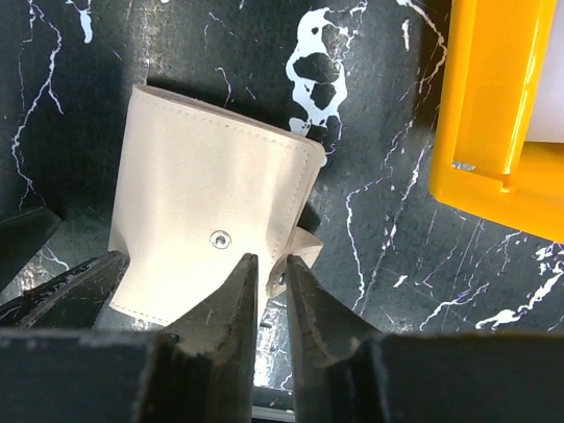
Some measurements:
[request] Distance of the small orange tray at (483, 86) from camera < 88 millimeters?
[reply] No.
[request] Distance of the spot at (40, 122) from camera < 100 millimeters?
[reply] No.
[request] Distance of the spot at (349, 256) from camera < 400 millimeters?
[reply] Yes.
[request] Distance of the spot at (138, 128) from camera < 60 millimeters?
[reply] No.
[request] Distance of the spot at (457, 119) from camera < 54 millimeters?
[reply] No.
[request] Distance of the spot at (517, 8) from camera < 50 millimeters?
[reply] No.
